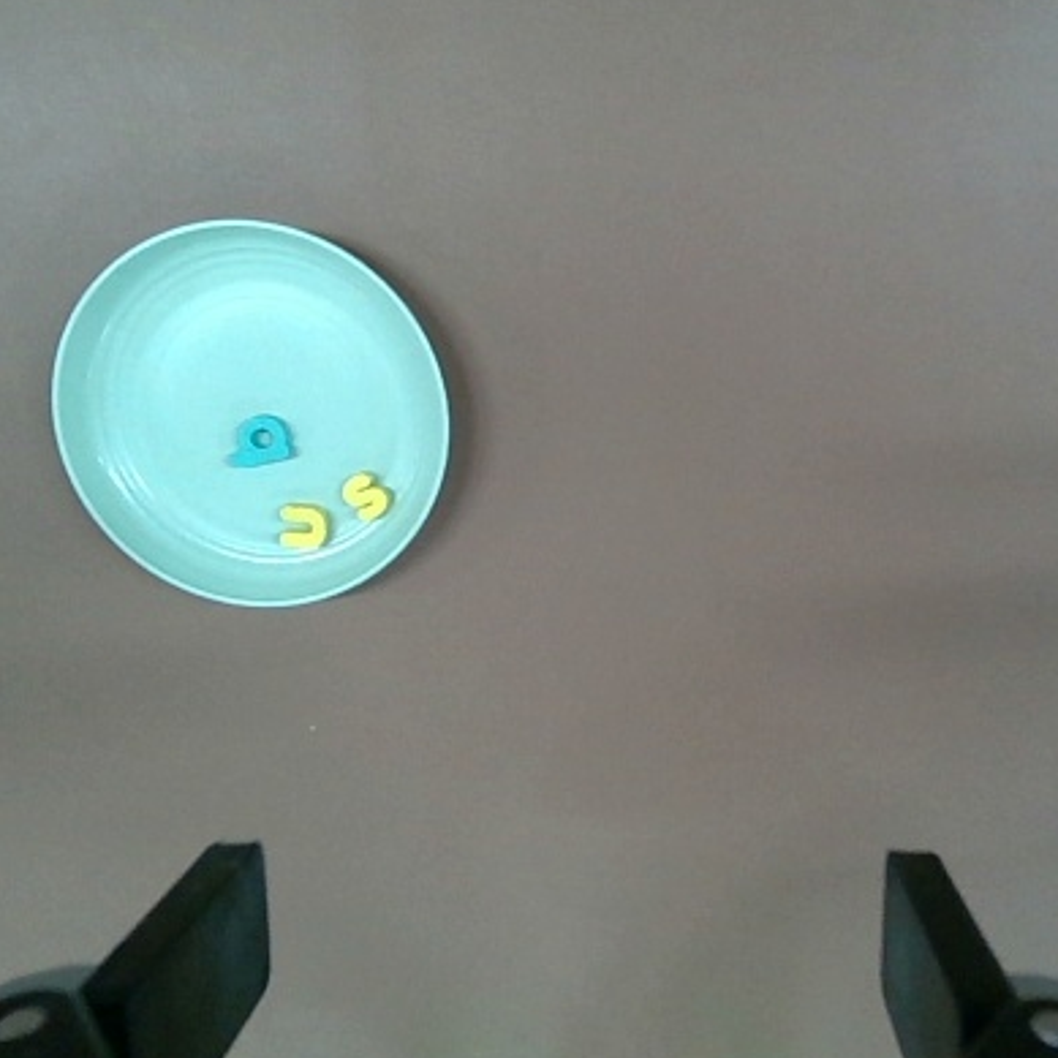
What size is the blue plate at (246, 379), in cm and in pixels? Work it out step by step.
Physical size ~ 19.7 cm
Edges: (55, 413), (447, 413)
Size in pixels = 447 - 55 = 392 px
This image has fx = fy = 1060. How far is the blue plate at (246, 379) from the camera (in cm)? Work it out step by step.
Distance = focal length * physical size / size in pixels = 1060 * 19.7 / 392 = 53.3 cm
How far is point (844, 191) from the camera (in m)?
0.538
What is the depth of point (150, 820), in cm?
61.2
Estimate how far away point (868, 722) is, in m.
0.611
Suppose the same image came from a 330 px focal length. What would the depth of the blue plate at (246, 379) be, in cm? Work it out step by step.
Distance = focal length * physical size / size in pixels = 330 * 19.7 / 392 = 16.6 cm
